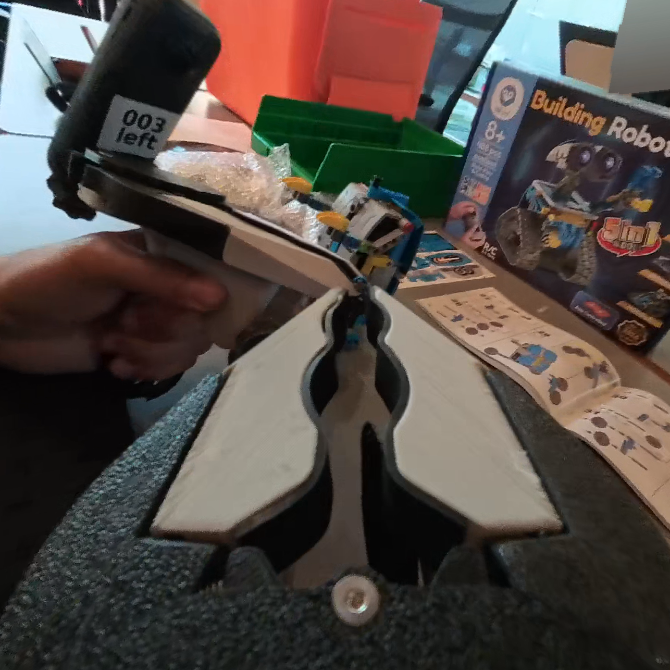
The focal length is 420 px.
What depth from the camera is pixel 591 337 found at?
468 mm

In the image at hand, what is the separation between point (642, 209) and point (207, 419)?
498 mm

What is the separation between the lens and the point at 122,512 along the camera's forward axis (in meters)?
0.068

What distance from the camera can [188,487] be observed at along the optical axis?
0.235 ft

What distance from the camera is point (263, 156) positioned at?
0.570m

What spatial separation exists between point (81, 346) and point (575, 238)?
1.641ft

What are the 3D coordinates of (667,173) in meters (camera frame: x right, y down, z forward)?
(0.325, -0.157, 0.387)

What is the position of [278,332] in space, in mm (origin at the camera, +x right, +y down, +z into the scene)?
(-14, 0, 109)

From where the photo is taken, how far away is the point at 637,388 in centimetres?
40.7

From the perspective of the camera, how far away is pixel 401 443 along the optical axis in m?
0.077

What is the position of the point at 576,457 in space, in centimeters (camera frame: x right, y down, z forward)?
(4.3, 2.2, 7.2)

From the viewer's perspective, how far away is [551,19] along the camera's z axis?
3.942 m

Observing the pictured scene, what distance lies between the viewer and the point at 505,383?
89mm

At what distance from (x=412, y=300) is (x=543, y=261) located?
0.669 feet

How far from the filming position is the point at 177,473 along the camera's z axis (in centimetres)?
7.4
